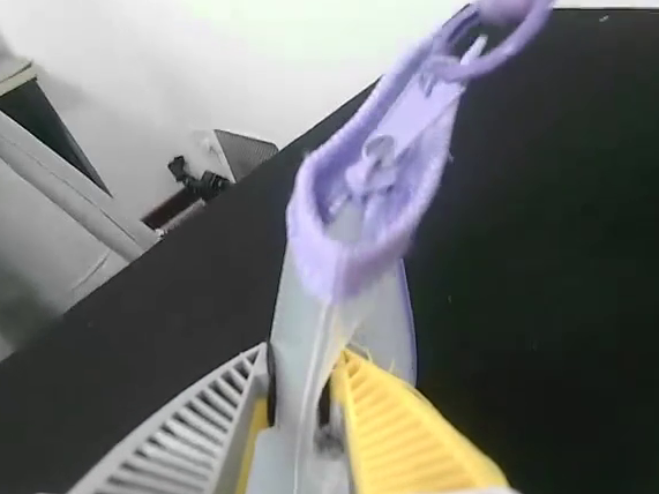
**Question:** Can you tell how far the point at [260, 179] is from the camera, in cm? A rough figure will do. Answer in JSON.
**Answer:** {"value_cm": 50}

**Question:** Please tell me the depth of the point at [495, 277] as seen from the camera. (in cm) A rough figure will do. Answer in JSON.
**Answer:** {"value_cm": 34}

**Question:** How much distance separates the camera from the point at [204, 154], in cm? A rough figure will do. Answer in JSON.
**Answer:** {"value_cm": 191}

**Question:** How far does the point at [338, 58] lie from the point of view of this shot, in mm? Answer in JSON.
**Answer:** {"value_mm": 1075}

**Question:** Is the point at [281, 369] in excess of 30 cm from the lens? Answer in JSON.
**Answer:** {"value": false}

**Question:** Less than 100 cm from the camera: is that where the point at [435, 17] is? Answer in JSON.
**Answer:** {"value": true}

